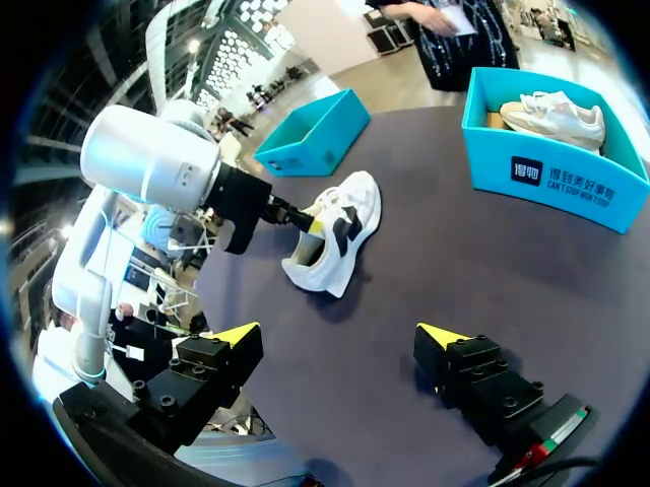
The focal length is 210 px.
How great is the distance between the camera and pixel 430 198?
0.391 meters

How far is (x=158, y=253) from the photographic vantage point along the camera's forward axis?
325.6 cm

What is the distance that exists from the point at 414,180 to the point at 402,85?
117.68 inches

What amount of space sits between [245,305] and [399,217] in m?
0.483

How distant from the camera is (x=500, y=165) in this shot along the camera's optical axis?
252 millimetres

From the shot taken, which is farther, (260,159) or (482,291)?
(260,159)

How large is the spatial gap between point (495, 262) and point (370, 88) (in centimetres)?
366.3

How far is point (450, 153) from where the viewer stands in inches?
16.03

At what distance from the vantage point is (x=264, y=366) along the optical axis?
1.399ft

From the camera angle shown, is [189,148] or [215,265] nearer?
[189,148]

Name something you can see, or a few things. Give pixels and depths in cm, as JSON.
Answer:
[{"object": "shoe", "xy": [341, 230], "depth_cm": 38.6}]

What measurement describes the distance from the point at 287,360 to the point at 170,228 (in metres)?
2.962

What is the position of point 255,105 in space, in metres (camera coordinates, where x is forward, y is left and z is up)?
(5.497, 2.774, 4.788)

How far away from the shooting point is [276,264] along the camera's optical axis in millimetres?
566

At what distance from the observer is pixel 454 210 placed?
34.9 cm

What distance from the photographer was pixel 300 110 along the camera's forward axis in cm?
77.3

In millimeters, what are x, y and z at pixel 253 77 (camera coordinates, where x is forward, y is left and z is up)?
(4846, 2791, 5595)

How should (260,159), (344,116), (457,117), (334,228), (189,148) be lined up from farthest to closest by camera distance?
(260,159), (344,116), (457,117), (334,228), (189,148)
